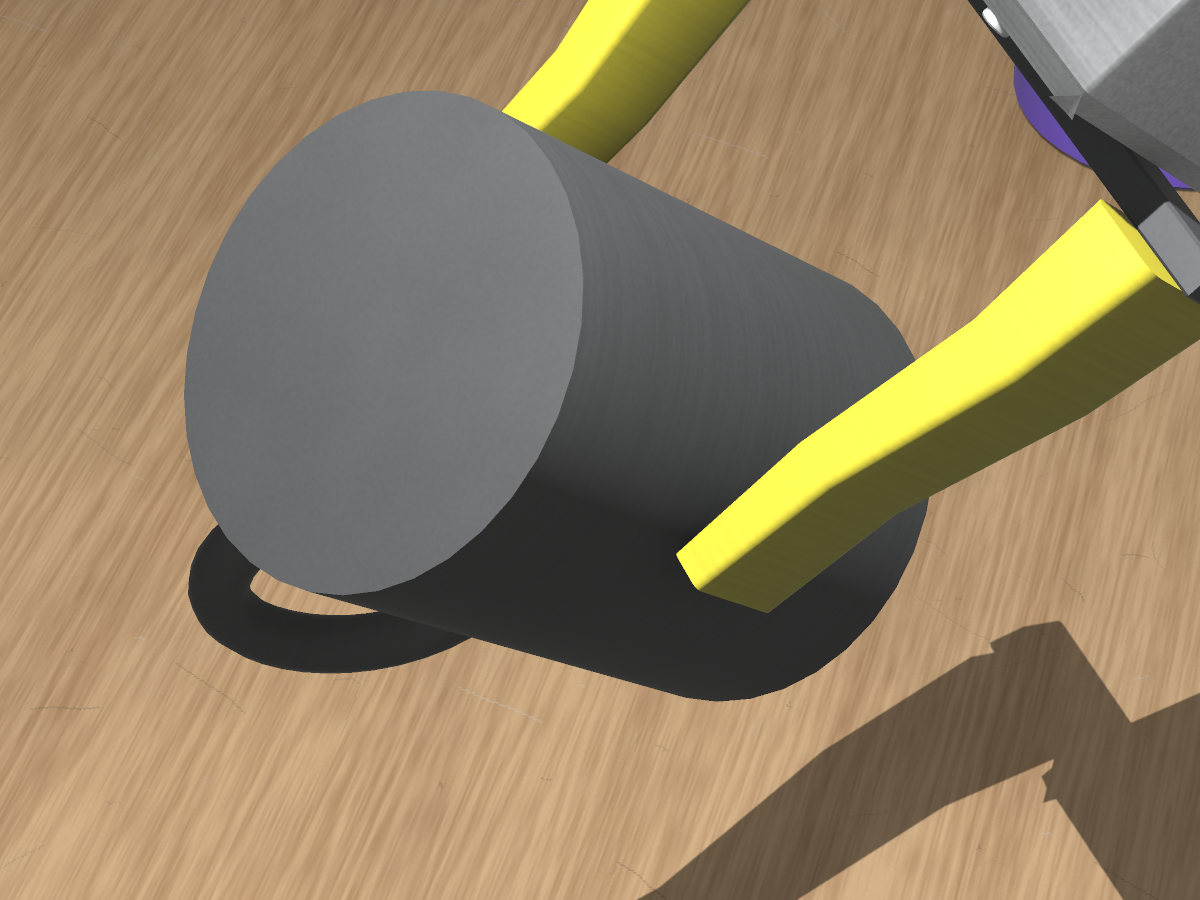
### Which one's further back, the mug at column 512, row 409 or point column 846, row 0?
Point column 846, row 0.

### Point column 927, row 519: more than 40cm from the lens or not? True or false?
True.

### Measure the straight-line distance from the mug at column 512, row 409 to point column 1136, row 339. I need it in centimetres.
About 8.7cm.

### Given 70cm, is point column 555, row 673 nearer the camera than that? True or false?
False.

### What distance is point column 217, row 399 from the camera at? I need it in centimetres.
About 47.6cm.

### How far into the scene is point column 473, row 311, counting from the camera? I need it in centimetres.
About 44.9cm.

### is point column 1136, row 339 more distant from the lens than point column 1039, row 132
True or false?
False.

